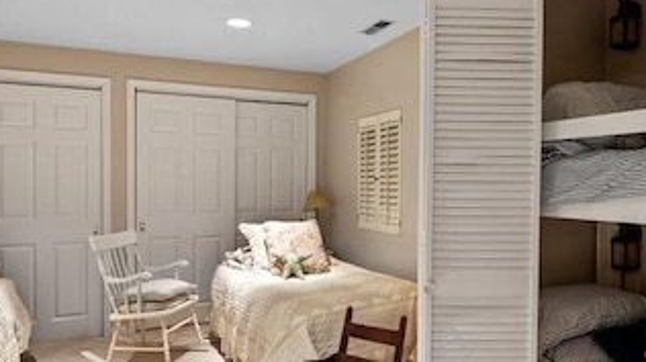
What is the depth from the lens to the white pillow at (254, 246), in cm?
425.4
